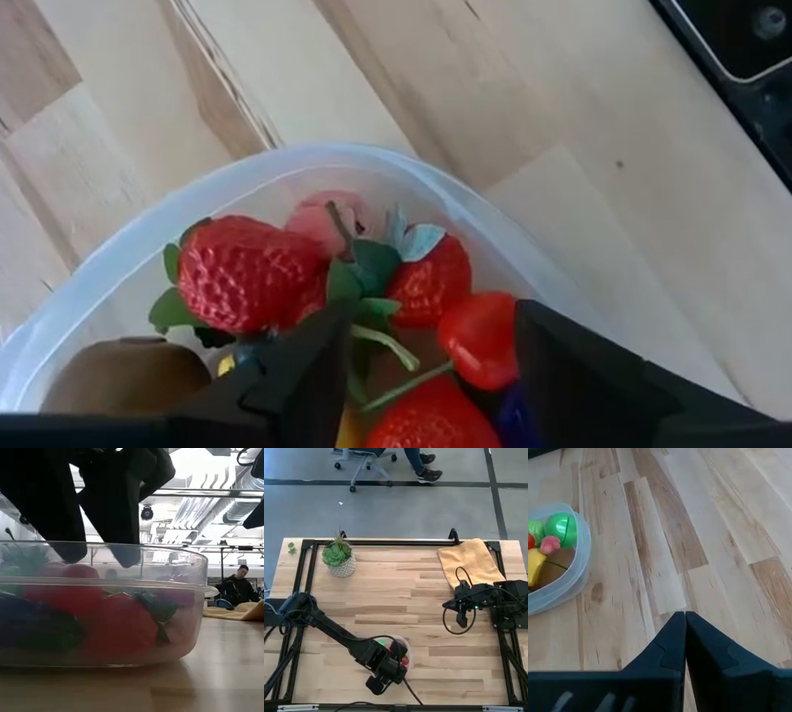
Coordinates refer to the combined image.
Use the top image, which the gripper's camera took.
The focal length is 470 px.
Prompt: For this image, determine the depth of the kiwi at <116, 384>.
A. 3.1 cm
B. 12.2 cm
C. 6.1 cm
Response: B

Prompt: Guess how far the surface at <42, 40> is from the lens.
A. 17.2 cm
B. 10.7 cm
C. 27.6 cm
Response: A

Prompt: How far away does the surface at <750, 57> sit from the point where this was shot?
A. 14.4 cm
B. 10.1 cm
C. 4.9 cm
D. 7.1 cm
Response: A

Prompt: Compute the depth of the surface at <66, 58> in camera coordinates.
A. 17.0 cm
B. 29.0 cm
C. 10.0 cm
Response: A

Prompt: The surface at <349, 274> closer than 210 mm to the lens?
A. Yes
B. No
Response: A

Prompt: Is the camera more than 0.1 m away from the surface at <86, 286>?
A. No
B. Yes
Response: B

